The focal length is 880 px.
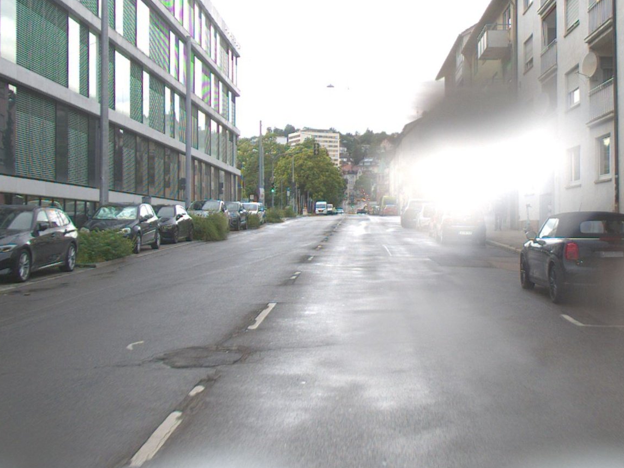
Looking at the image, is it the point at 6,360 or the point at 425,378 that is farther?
the point at 6,360

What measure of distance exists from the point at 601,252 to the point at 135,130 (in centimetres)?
3514

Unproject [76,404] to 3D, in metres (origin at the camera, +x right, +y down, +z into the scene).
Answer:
(-1.73, 1.19, 6.71)

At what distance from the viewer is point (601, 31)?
27.5 meters

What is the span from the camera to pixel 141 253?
27072mm

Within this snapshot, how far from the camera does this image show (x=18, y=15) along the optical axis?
101ft

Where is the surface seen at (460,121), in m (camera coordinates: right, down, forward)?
(10.69, -7.74, 62.82)

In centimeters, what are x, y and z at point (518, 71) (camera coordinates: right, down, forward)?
(1013, -760, 4243)

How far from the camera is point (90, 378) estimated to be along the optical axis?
7.98 meters

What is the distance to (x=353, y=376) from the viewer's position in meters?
7.78

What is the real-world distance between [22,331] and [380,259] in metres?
13.1

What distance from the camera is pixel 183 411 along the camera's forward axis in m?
6.51

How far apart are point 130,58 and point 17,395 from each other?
1580 inches

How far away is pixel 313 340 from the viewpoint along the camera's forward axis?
9.78 meters

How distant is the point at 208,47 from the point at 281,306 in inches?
2275

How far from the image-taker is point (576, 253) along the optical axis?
45.2ft

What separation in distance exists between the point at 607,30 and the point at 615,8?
1066 millimetres

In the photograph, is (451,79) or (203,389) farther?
(451,79)

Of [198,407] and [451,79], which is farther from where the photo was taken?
[451,79]

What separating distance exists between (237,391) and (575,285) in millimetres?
8159

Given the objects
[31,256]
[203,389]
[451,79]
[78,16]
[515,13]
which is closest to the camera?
[203,389]

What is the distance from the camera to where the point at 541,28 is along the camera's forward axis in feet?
121

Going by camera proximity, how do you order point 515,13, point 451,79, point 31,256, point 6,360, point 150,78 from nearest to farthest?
point 6,360
point 31,256
point 515,13
point 150,78
point 451,79
